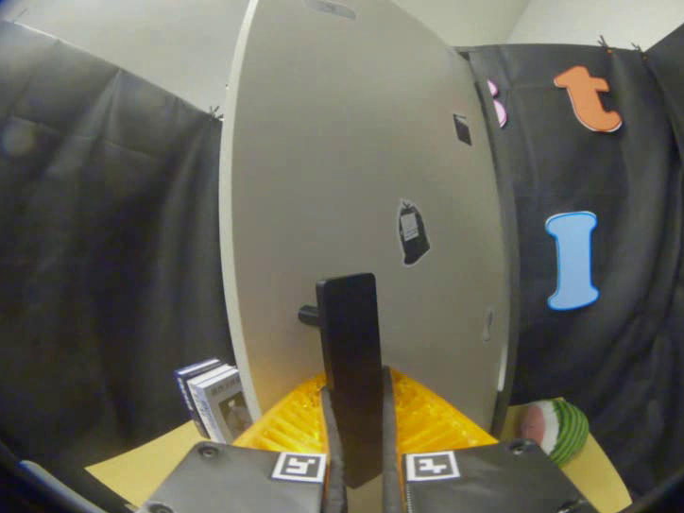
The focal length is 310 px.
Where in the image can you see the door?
[362,130]

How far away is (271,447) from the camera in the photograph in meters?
0.077

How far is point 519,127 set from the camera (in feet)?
2.205

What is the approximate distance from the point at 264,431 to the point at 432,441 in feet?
0.180

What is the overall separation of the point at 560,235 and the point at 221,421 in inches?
40.14

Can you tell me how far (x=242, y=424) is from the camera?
68.5 cm

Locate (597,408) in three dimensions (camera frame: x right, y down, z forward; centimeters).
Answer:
(81.1, 59.1, 62.3)

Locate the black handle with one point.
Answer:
[350,348]

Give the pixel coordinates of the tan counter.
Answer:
[163, 466]

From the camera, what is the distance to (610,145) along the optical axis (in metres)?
0.545

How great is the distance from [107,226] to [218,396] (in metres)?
0.524

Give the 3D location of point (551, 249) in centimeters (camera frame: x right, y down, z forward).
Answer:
(54.7, -1.6, 68.1)

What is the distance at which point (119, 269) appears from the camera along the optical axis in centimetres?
60.1

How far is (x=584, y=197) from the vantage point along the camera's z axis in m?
0.614

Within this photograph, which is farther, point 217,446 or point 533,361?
point 533,361

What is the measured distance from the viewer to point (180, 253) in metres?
0.737

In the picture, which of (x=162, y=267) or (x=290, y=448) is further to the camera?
(x=162, y=267)

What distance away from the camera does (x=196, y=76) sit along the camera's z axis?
1.217 meters

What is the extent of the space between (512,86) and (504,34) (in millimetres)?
1969

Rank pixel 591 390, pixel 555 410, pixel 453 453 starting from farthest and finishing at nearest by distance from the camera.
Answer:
pixel 591 390 → pixel 555 410 → pixel 453 453
